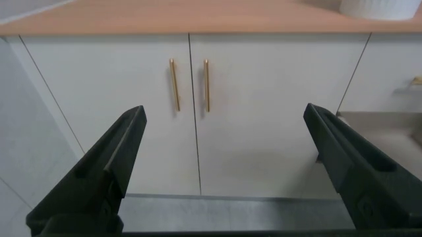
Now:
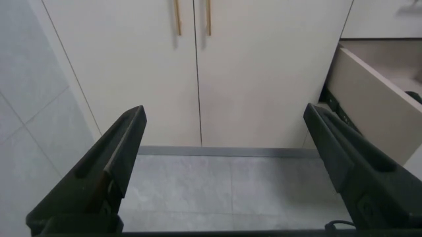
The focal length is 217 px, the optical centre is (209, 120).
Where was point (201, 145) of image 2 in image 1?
[200, 194]
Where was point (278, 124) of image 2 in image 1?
[276, 178]
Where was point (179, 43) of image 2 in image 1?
[177, 114]
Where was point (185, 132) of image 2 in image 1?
[184, 183]
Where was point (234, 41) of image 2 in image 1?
[232, 113]
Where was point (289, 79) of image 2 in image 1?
[286, 143]
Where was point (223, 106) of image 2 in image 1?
[222, 164]
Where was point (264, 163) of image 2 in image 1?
[263, 210]
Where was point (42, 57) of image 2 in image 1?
[43, 128]
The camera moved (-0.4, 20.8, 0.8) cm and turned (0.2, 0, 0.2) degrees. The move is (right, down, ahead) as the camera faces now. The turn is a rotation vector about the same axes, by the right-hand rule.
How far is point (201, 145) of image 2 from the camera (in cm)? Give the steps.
In image 1: (200, 194)
Lens distortion: small
Corrected for the turn = (200, 194) rotated by (-0.2, 0, -0.2) degrees = (200, 195)
Parallax in y = 195 - 145 = 50 px
Pixels from centre = 195 - 120 = 75 px
Depth = (focal length * move down - pixels from centre * move ahead) / parallax = (217 * 20.8 - 75 * 0.8) / 50 = (4513.6 - 60) / 50 = 4453.6 / 50 = 89.1 cm
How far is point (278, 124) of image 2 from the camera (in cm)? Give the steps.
In image 1: (276, 178)
Lens distortion: small
Corrected for the turn = (276, 178) rotated by (-0.2, 0, -0.2) degrees = (276, 179)
Parallax in y = 179 - 124 = 55 px
Pixels from centre = 179 - 120 = 59 px
Depth = (focal length * move down - pixels from centre * move ahead) / parallax = (217 * 20.8 - 59 * 0.8) / 55 = (4513.6 - 47.2) / 55 = 4466.4 / 55 = 81.2 cm
